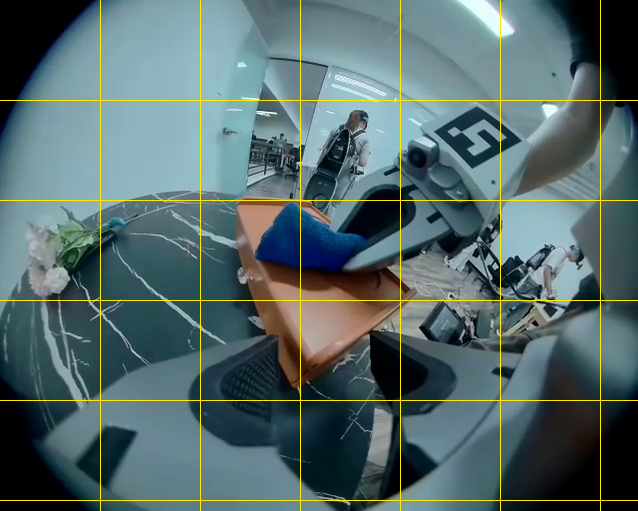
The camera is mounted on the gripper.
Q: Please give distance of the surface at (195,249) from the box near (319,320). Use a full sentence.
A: Measured point to point, the surface at (195,249) and the box near (319,320) are 24.3 centimeters apart.
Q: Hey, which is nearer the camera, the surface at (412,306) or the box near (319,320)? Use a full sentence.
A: Of the surface at (412,306) and the box near (319,320), the lower depth value goes to the box near (319,320).
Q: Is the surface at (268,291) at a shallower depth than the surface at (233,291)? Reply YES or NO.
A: YES.
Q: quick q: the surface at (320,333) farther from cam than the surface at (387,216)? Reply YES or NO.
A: NO.
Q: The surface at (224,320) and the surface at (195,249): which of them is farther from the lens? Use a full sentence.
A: Seen from the camera, of the surface at (224,320) and the surface at (195,249) the further one is the surface at (195,249).
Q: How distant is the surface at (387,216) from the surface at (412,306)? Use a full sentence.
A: As the crow flies, the surface at (412,306) to the surface at (387,216) is 148.5 centimeters.
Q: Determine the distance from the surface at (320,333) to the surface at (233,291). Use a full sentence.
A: The surface at (233,291) lies at a distance from the surface at (320,333) of about 13.9 centimeters.
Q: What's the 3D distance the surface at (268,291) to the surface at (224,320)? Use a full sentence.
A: The surface at (268,291) and the surface at (224,320) sit about 8.3 centimeters from each other.
